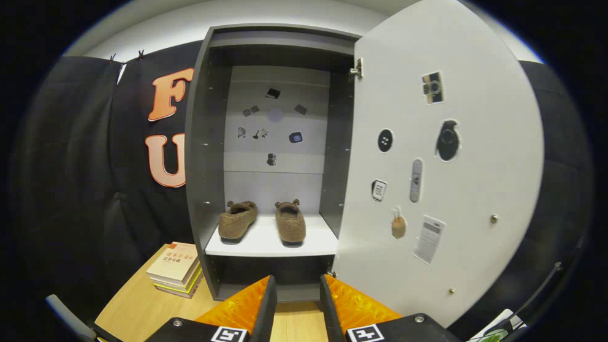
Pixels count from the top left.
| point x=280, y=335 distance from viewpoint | 36 centimetres |
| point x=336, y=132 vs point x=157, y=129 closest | point x=336, y=132 |
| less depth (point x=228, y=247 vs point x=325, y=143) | point x=228, y=247 |
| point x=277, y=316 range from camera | 44 centimetres |
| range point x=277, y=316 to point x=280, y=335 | 9 centimetres |
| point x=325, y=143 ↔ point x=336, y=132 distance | 12 centimetres |
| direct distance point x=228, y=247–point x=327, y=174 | 38 centimetres |
